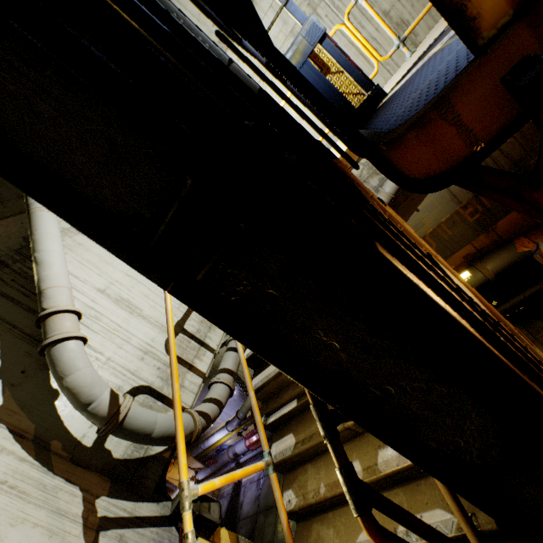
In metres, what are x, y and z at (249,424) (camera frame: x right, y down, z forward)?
(-1.27, 8.99, 15.93)

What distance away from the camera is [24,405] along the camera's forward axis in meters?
4.46

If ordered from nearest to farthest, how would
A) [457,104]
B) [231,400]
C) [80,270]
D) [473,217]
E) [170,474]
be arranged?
[457,104] < [80,270] < [473,217] < [231,400] < [170,474]

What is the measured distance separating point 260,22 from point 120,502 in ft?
20.3

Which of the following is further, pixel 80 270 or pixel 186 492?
pixel 80 270

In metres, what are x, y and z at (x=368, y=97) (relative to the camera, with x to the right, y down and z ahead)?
(1.15, -2.06, 3.22)

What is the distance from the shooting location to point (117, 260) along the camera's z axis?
303 inches

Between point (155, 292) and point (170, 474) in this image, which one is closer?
point (155, 292)

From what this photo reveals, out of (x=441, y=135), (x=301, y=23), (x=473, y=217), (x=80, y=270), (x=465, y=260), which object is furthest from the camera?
(x=465, y=260)

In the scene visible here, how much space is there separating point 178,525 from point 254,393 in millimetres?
2994

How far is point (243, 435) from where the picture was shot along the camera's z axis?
1781 centimetres

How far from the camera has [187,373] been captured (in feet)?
22.1

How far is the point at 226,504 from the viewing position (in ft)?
49.7

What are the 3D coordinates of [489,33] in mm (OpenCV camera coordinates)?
(643, -701, 799)

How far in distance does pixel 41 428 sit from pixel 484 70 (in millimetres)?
6485

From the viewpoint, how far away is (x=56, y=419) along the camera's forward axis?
4.60 metres

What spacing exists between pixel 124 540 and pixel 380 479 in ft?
12.9

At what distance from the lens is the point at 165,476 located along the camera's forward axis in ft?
16.8

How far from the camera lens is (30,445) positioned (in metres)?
4.16

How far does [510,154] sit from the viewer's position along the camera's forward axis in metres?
8.56

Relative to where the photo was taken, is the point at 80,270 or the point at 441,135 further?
the point at 80,270

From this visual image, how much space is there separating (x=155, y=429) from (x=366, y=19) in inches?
438

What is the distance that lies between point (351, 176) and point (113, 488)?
5.91m
